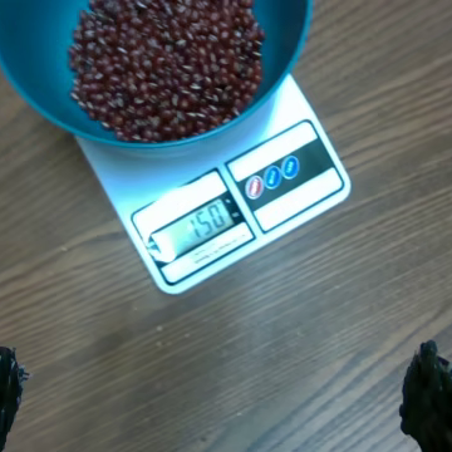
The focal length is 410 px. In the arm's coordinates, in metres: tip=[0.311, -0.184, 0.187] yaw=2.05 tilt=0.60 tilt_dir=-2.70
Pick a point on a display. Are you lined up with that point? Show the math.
Display: at (199, 226)
Going straight down, the gripper lands at: (208, 315)
Error right in the picture ~ -0.007 m
Error up in the picture ~ 0.060 m
Picture right, in the arm's axes = (cos(yaw), sin(yaw)) = (cos(2.05), sin(2.05)) = (-0.461, 0.887)
Picture up, in the arm's axes = (-sin(yaw), cos(yaw)) = (-0.887, -0.461)
Move = error right * picture right + error up * picture up = -0.007 * (-0.461, 0.887) + 0.060 * (-0.887, -0.461) = (-0.050, -0.034) m
Goal = tip + move = (0.311, -0.184) + (-0.050, -0.034) = (0.261, -0.218) m
Distance to move = sqrt((-0.050)**2 + (-0.034)**2) = 0.060 m
Lined up (within 0.02 m)? 0.060 >= 0.02, so no
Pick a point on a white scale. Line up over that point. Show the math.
White scale: at (212, 199)
Going straight down, the gripper lands at: (208, 315)
Error right in the picture ~ 0.002 m
Error up in the picture ~ 0.079 m
Picture right, in the arm's axes = (cos(yaw), sin(yaw)) = (cos(2.05), sin(2.05)) = (-0.461, 0.887)
Picture up, in the arm's axes = (-sin(yaw), cos(yaw)) = (-0.887, -0.461)
Move = error right * picture right + error up * picture up = 0.002 * (-0.461, 0.887) + 0.079 * (-0.887, -0.461) = (-0.071, -0.035) m
Goal = tip + move = (0.311, -0.184) + (-0.071, -0.035) = (0.240, -0.219) m
Distance to move = sqrt((-0.071)**2 + (-0.035)**2) = 0.079 m
Already lined up (within 0.02 m)? 0.079 >= 0.02, so no
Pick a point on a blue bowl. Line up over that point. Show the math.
Blue bowl: at (32, 25)
Going straight down, the gripper lands at: (208, 315)
Error right in the picture ~ -0.104 m
Error up in the picture ~ 0.168 m
Picture right, in the arm's axes = (cos(yaw), sin(yaw)) = (cos(2.05), sin(2.05)) = (-0.461, 0.887)
Picture up, in the arm's axes = (-sin(yaw), cos(yaw)) = (-0.887, -0.461)
Move = error right * picture right + error up * picture up = -0.104 * (-0.461, 0.887) + 0.168 * (-0.887, -0.461) = (-0.101, -0.170) m
Goal = tip + move = (0.311, -0.184) + (-0.101, -0.170) = (0.210, -0.354) m
Distance to move = sqrt((-0.101)**2 + (-0.170)**2) = 0.198 m
Already lined up (within 0.02 m)? 0.198 >= 0.02, so no
